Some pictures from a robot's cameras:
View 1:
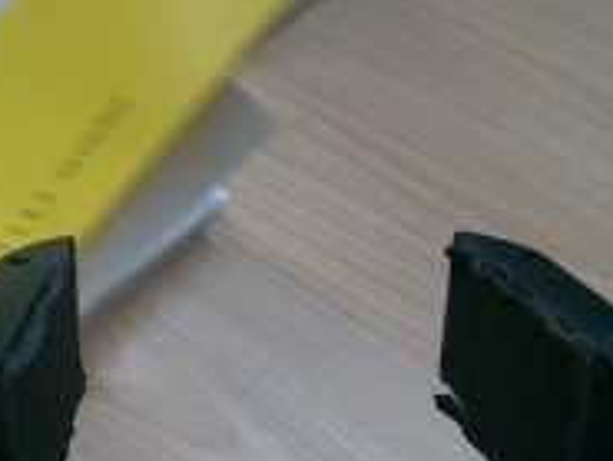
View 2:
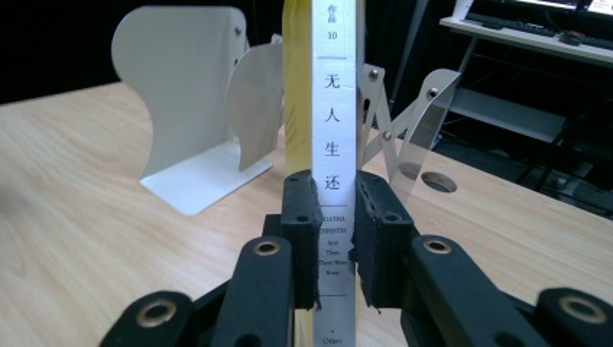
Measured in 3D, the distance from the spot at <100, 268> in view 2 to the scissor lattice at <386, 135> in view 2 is 28.0 centimeters.
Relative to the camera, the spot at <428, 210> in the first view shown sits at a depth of 25.0 centimeters.
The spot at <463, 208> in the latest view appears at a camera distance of 39.2 centimeters.
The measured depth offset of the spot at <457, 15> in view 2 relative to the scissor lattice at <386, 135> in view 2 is 119.7 centimeters.
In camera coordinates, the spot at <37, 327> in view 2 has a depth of 21.0 centimeters.
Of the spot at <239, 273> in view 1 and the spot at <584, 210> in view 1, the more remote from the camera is the spot at <584, 210> in view 1.
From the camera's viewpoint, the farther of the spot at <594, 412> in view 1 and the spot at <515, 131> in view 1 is the spot at <515, 131> in view 1.
